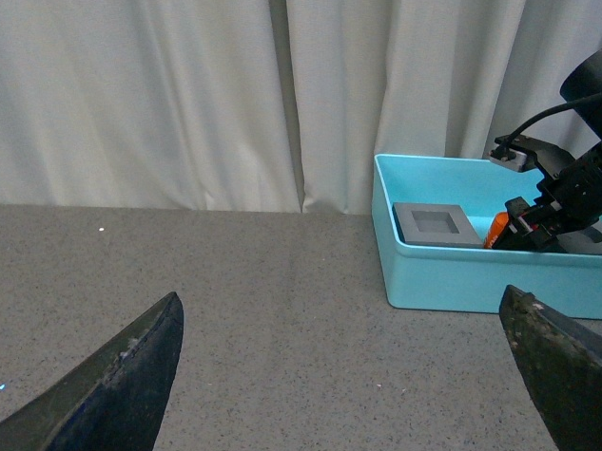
Operator: Is the point at (x=329, y=231) less than 10 in out from the lens?
1) No
2) Yes
Robot: 1
Operator: Which is at less depth: the point at (x=177, y=387) or the point at (x=231, y=57)?
1) the point at (x=177, y=387)
2) the point at (x=231, y=57)
Robot: 1
Operator: is the point at (x=99, y=228) nearer to camera compared to the point at (x=178, y=46)
1) Yes
2) No
Robot: 2
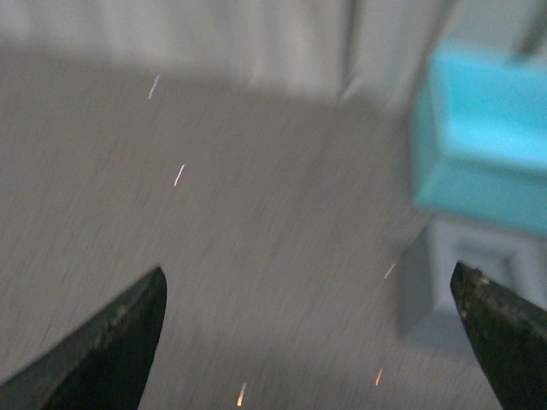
Operator: Is the point at (x=132, y=354) less than 7.6 in out from the lens?
1) No
2) Yes
Robot: 2
Operator: Which is at less depth: the point at (x=322, y=257) or the point at (x=238, y=30)?
1) the point at (x=322, y=257)
2) the point at (x=238, y=30)
Robot: 1
Operator: is the point at (x=470, y=306) nearer to camera compared to the point at (x=216, y=128)
1) No
2) Yes
Robot: 2
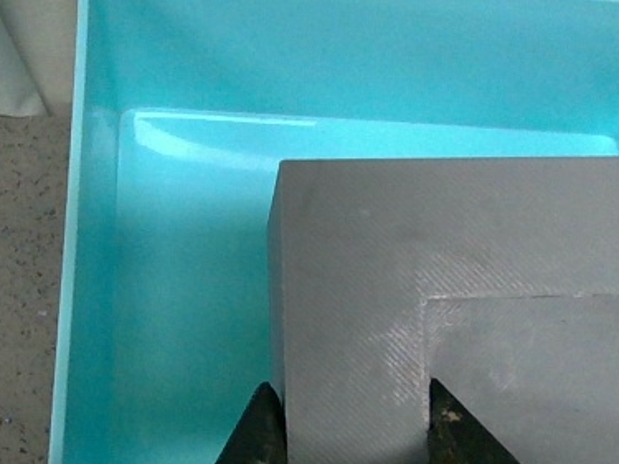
Operator: Is the point at (x=274, y=416) less than 2 in out from the lens?
1) No
2) Yes
Robot: 1
Operator: Which is at less depth: the point at (x=42, y=225) or the point at (x=342, y=139)?
1) the point at (x=342, y=139)
2) the point at (x=42, y=225)
Robot: 2
Operator: is the point at (x=7, y=441) nearer to camera compared to the point at (x=170, y=83)
1) Yes
2) No
Robot: 1
